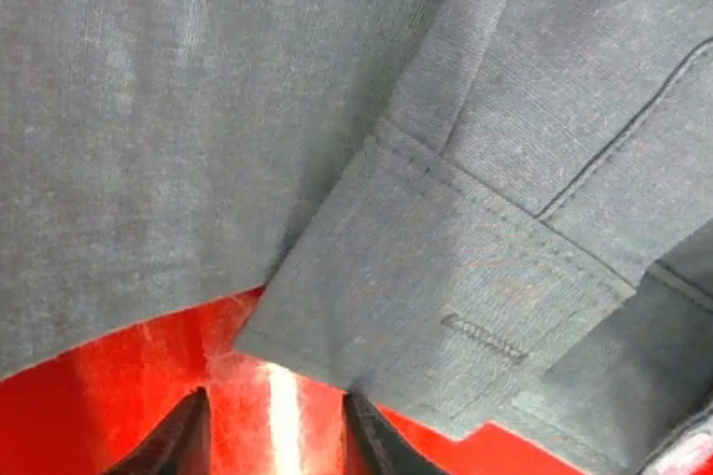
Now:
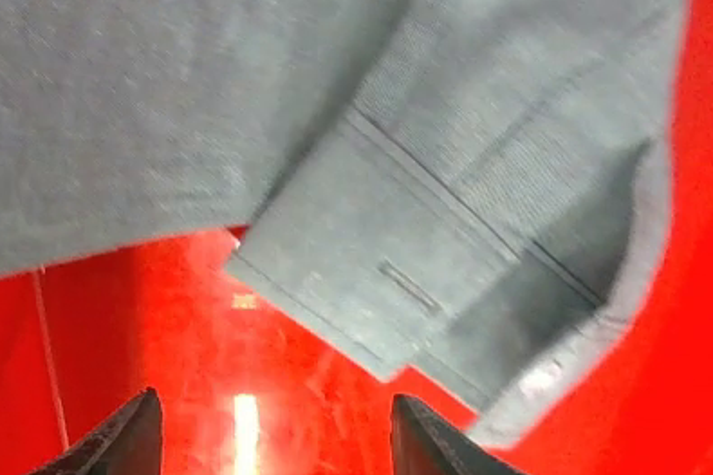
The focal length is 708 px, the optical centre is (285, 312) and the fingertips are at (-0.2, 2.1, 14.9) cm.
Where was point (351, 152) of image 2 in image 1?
[388, 181]
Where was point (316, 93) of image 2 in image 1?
[337, 101]
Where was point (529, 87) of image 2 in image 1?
[651, 60]
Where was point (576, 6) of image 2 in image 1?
out of view
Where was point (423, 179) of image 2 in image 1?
[496, 207]
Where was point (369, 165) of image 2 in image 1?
[415, 195]
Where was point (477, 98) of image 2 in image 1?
[571, 86]
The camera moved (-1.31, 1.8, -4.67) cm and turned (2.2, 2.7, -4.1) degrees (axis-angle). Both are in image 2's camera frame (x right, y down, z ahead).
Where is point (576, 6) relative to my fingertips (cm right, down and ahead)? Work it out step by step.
Match in image 1: out of view, so can't triangulate
Depth: about 16.0 cm
Right of the camera = (x - centre x) * depth / focal length = (576 - 285) * 16.0 / 708 = 6.6 cm
Down from the camera = (y - centre y) * depth / focal length = (6 - 312) * 16.0 / 708 = -6.9 cm
From the fingertips = (right, down, depth) - fingertips = (6.6, -6.9, 16.0) - (-0.2, 2.1, 14.9) = (6.8, -9.0, 1.1) cm
Between the fingers? no
